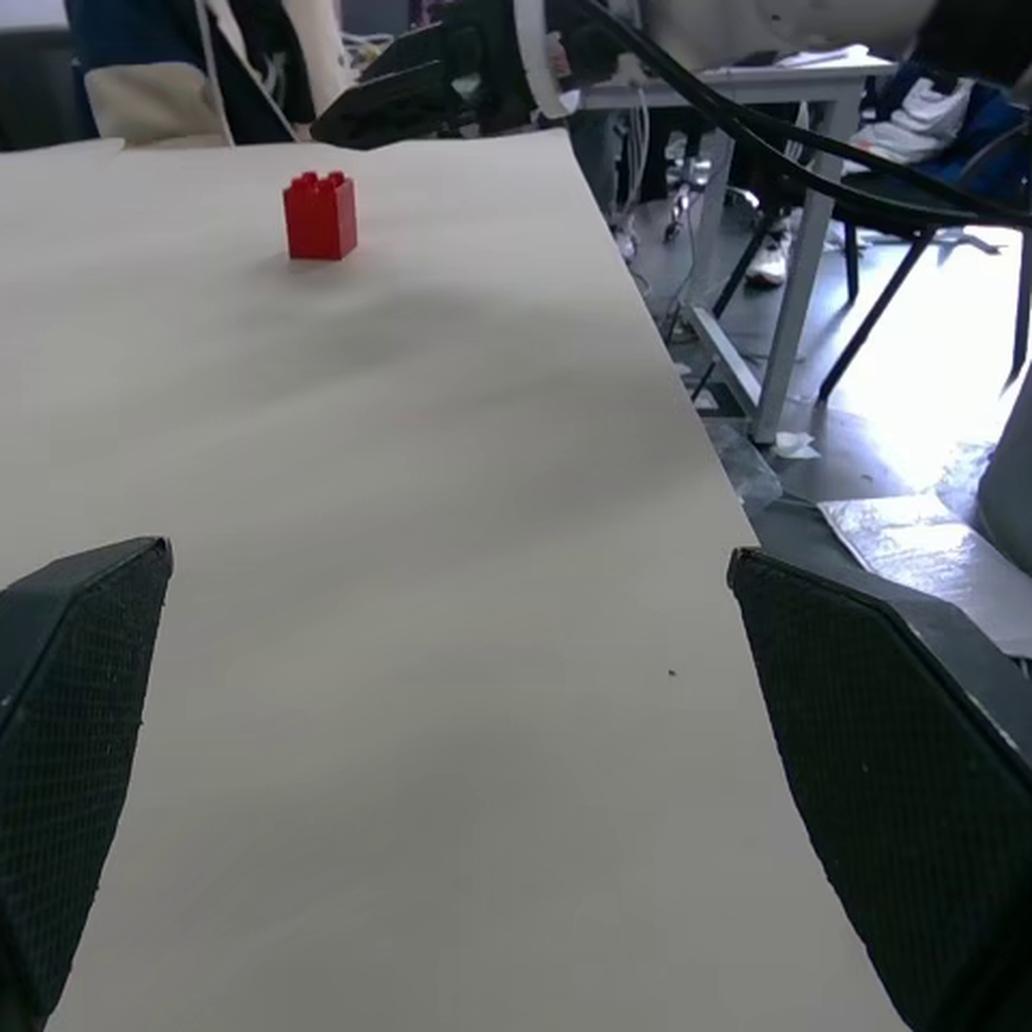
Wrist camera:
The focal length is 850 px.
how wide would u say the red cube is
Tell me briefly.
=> Close to 3.9 centimetres.
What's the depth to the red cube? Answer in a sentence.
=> The red cube sits about 46.1 centimetres away.
